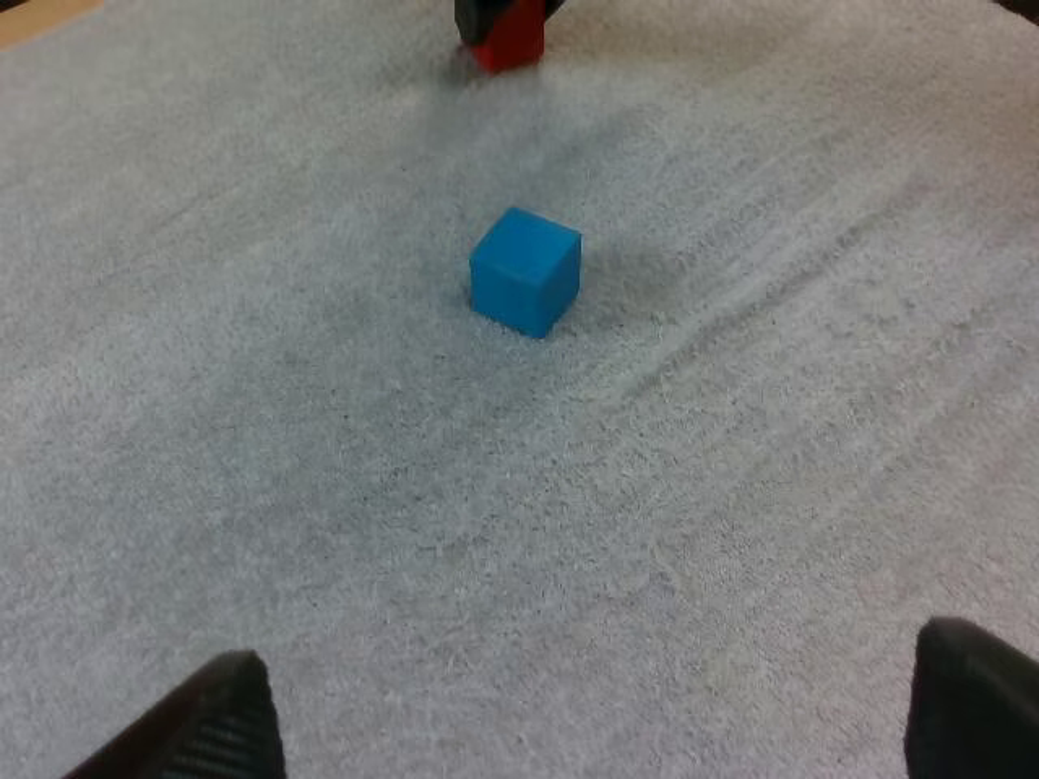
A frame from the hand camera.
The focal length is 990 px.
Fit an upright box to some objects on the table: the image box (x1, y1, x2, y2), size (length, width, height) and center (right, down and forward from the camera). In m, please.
blue cube: [471, 208, 581, 338]; [0.042, 0.039, 0.042]; [0.004, -0.052, 0.475] m

